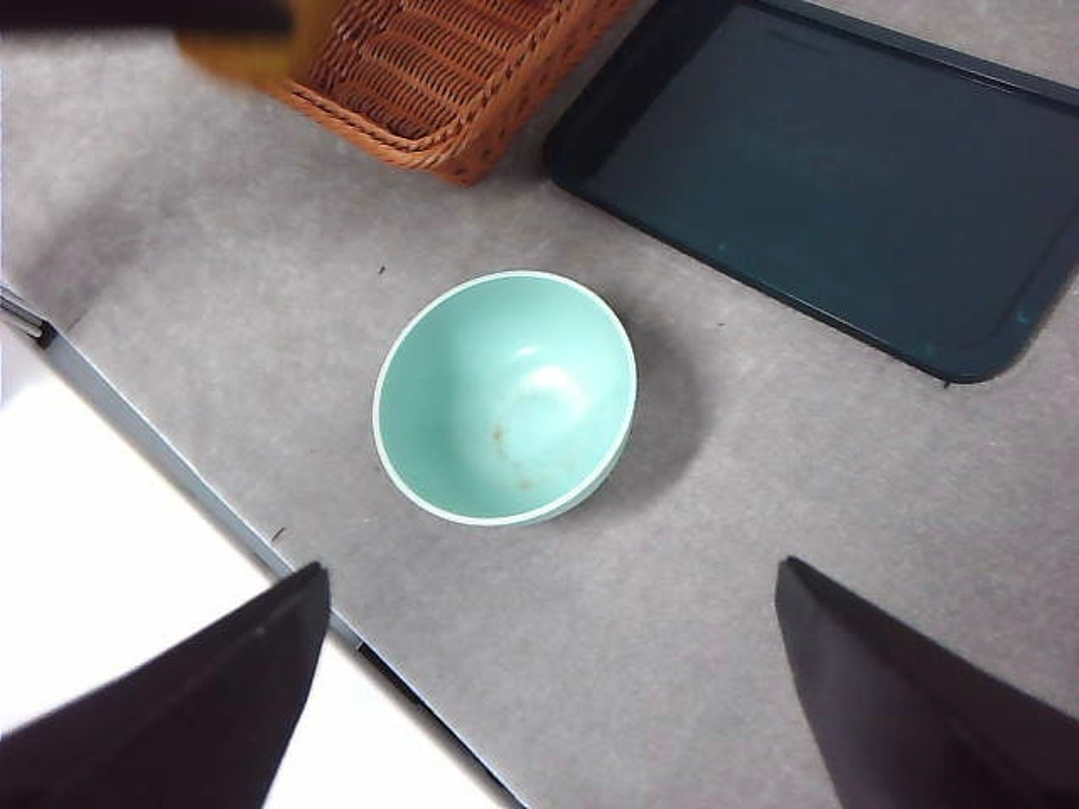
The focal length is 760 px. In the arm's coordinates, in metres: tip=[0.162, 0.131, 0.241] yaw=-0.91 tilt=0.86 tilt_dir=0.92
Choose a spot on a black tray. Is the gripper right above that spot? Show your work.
Black tray: at (843, 169)
Going straight down, the gripper lands at: (704, 700)
Gap right in the picture ≈ 0.092 m
Gap up in the picture ≈ 0.248 m
Picture right, in the arm's axes = (cos(yaw), sin(yaw)) = (cos(-0.91), sin(-0.91)) = (0.614, -0.790)
Picture up, in the arm's axes = (-sin(yaw), cos(yaw)) = (0.790, 0.614)
Move = gap right * picture right + gap up * picture up = 0.092 * (0.614, -0.790) + 0.248 * (0.790, 0.614) = (0.252, 0.080) m
Goal = tip + move = (0.162, 0.131) + (0.252, 0.080) = (0.414, 0.211) m
Distance to move = sqrt(0.252^2 + 0.080^2) = 0.264 m
Lined up (within 0.02 m)? 0.264 >= 0.02, so no
